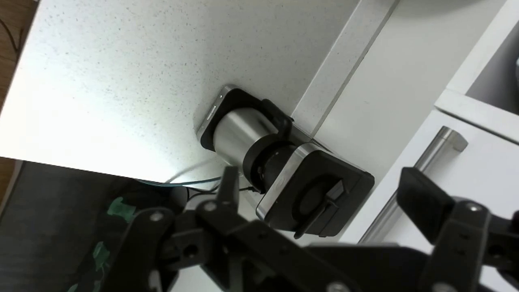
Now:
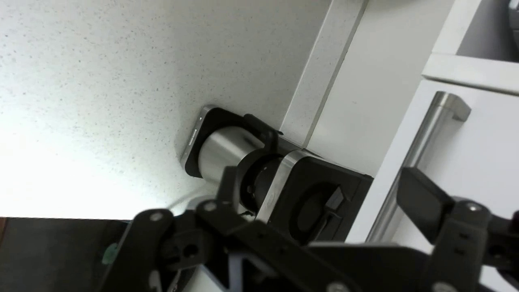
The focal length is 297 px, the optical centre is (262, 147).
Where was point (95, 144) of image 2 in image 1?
[122, 107]
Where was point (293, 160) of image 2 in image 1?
[305, 152]
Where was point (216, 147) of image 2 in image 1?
[232, 125]
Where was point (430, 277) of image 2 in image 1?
on the gripper
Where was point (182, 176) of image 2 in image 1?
[196, 147]
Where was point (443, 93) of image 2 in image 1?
[448, 128]
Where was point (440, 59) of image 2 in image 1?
[451, 95]
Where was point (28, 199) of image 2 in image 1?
[58, 150]
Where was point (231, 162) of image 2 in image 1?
[244, 142]
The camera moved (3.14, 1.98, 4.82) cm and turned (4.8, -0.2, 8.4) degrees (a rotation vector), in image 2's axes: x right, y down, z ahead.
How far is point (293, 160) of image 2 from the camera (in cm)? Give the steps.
In image 1: (305, 152)
Lens distortion: small
Without the rotation = (305, 152) rotated by (-4.8, 0.2, -8.4) degrees = (308, 170)
Parallax in x = 308 - 293 = 15 px
Pixels from centre = 308 - 262 = 46 px
Depth = (focal length × move right - pixels from centre × move ahead) / parallax = (297 × 3.14 - 46 × 4.82) / 15 = (932.58 - 221.72) / 15 = 710.86 / 15 = 47.4 cm
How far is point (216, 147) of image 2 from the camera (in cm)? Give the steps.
In image 1: (232, 125)
Lens distortion: small
Without the rotation = (232, 125) rotated by (-4.8, 0.2, -8.4) degrees = (232, 154)
Parallax in x = 232 - 216 = 16 px
Pixels from centre = 232 - 262 = -30 px
Depth = (focal length × move right - pixels from centre × move ahead) / parallax = (297 × 3.14 - (-30) × 4.82) / 16 = (932.58 - (-144.6)) / 16 = 1077.18 / 16 = 67.3 cm
